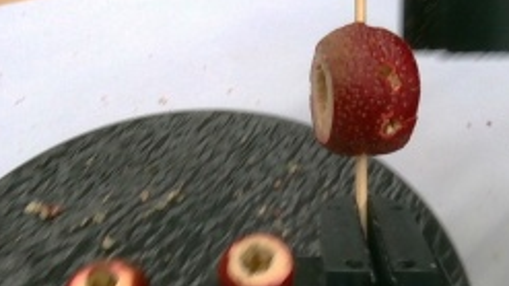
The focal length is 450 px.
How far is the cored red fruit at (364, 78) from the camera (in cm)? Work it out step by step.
Real size ≈ 2.3 cm
Edges: (364, 25), (364, 153)
Apparent size = 153 - 25 = 128 px
Distance = focal length · real size / apparent size = 450 · 2.3 / 128 = 8.1 cm
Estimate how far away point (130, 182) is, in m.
0.210
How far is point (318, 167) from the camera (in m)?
0.225
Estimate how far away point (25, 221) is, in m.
0.185
